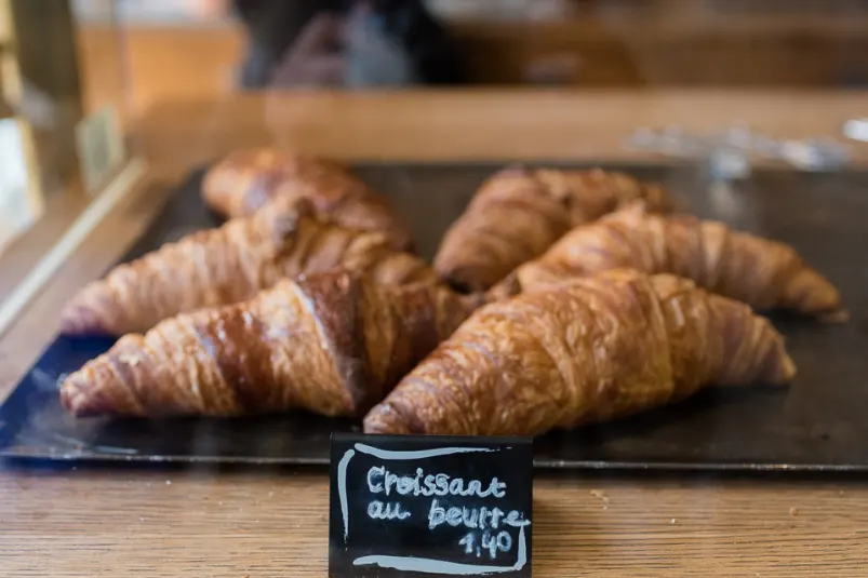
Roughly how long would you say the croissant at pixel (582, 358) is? 0.145 m
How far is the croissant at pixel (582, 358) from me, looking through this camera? 0.479 m
